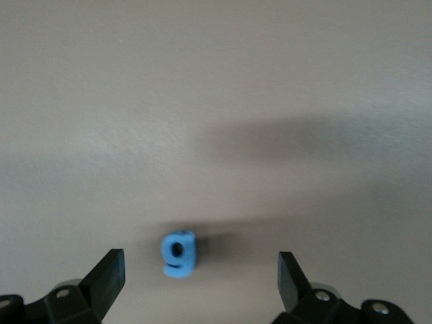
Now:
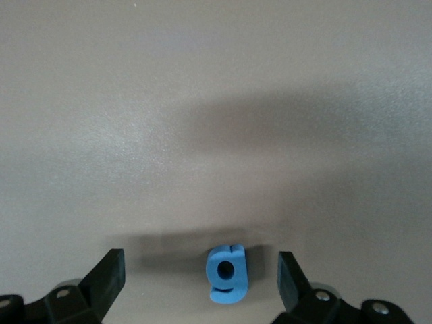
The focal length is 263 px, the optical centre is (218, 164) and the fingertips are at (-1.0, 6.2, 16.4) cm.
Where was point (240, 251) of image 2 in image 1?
[190, 235]
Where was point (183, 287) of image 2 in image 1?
[143, 262]
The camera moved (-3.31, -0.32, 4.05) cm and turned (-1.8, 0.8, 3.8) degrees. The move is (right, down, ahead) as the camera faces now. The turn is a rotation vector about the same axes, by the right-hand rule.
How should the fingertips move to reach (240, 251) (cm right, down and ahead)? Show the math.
Same point in image 1: (190, 235)
Lens distortion: small
Without the rotation = (190, 235) rotated by (1.8, -0.8, -3.8) degrees = (191, 228)
Disparity in x = 191 − 240 = -49 px
Pixels from centre = 191 − 218 = -27 px
Depth = (focal length × move right − pixels from centre × move ahead) ÷ disparity = (263 × (-3.31) − (-27) × 4.05) ÷ (-49) = (-870.53 − (-109.35)) ÷ (-49) = -761.18 ÷ (-49) = 15.5 cm
Right of the camera = (x − centre x) × depth ÷ focal length = (240 − 218) × 15.5 ÷ 263 = 1.3 cm
Down from the camera = (y − centre y) × depth ÷ focal length = (251 − 164) × 15.5 ÷ 263 = 5.1 cm
From the fingertips = (right, down, depth) − fingertips = (1.3, 5.1, 15.5) − (-1.0, 6.2, 16.4) = (2.3, -1.1, -0.9) cm
Between the fingers? maybe
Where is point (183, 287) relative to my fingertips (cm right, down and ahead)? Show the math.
Same point in image 1: (143, 262)
Lens distortion: small
Without the rotation = (143, 262) rotated by (1.8, -0.8, -3.8) degrees = (146, 258)
Disparity in x = 146 − 183 = -37 px
Pixels from centre = 146 − 218 = -72 px
Depth = (focal length × move right − pixels from centre × move ahead) ÷ disparity = (263 × (-3.31) − (-72) × 4.05) ÷ (-37) = (-870.53 − (-291.6)) ÷ (-37) = -578.93 ÷ (-37) = 15.6 cm
Right of the camera = (x − centre x) × depth ÷ focal length = (183 − 218) × 15.6 ÷ 263 = -2.1 cm
Down from the camera = (y − centre y) × depth ÷ focal length = (287 − 164) × 15.6 ÷ 263 = 7.3 cm
From the fingertips = (right, down, depth) − fingertips = (-2.1, 7.3, 15.6) − (-1.0, 6.2, 16.4) = (-1.1, 1.1, -0.8) cm
Between the fingers? maybe
